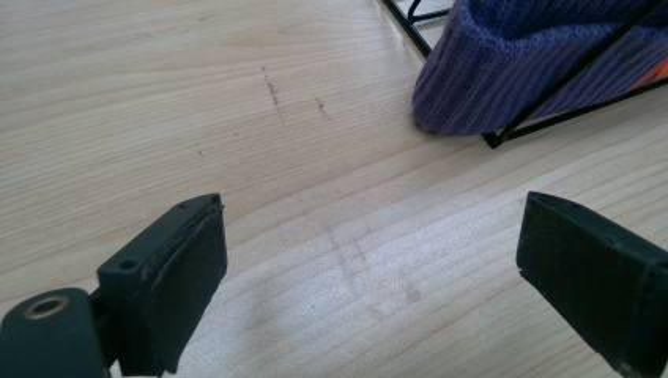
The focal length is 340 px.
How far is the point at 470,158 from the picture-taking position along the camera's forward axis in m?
0.166

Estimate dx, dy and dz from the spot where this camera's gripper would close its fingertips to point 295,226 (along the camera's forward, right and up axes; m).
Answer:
(0.035, -0.026, -0.008)

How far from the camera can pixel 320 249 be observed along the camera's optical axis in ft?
0.470

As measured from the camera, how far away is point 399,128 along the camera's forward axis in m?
0.173

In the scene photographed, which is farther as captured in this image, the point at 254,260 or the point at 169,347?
the point at 254,260

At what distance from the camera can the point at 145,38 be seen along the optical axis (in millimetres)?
199

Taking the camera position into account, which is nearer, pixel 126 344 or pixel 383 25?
pixel 126 344

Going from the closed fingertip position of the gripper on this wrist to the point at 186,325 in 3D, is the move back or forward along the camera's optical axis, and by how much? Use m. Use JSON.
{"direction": "back", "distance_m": 0.038}

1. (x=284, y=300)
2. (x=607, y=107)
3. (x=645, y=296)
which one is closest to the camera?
(x=645, y=296)

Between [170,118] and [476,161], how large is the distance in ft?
0.503

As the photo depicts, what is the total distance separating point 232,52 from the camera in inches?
7.69

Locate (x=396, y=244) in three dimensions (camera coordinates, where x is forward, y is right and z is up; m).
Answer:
(0.145, 0.026, -0.024)

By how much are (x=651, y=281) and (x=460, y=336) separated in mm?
79

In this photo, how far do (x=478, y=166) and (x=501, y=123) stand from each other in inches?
0.89

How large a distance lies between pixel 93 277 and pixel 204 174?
2.37 inches

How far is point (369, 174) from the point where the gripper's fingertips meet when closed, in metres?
0.050

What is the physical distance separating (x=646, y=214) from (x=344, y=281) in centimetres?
14.0

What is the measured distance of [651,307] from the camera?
0.061m

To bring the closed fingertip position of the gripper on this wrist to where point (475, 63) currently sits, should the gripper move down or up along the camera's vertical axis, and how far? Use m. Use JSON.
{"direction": "up", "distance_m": 0.054}

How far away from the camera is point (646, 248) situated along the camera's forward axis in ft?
0.213

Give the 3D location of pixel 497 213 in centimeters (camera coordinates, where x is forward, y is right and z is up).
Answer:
(15.2, 7.3, -1.1)

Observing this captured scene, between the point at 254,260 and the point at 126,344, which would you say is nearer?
the point at 126,344

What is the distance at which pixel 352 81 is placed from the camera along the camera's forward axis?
0.187m

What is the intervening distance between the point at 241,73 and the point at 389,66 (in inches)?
3.26

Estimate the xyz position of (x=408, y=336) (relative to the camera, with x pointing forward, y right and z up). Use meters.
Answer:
(0.128, 0.028, -0.055)

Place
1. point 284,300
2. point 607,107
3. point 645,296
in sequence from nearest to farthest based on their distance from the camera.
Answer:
point 645,296, point 284,300, point 607,107

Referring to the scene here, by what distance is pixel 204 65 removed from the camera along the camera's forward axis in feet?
0.623
